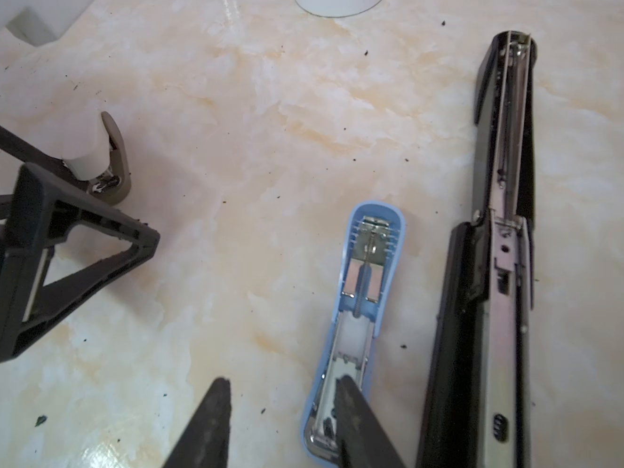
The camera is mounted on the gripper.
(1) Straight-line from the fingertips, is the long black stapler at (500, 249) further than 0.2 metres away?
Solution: No.
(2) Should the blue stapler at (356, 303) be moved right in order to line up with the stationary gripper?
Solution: No.
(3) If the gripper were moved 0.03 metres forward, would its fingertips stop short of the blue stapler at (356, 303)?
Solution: Yes.
